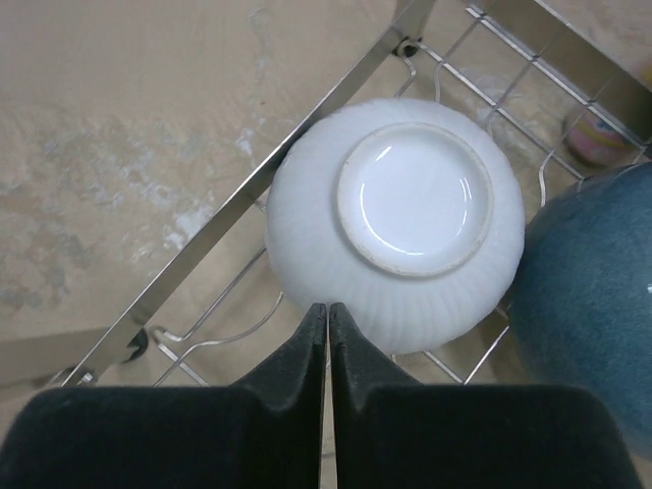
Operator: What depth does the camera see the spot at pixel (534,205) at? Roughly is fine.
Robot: 10 inches.
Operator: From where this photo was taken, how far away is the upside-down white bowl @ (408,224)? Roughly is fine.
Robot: 6 inches.
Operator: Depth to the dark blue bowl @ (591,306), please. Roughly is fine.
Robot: 6 inches.
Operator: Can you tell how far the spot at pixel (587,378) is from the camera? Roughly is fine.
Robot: 6 inches.
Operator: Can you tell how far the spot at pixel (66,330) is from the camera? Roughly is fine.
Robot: 9 inches.
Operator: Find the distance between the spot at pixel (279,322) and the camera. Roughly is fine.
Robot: 10 inches.
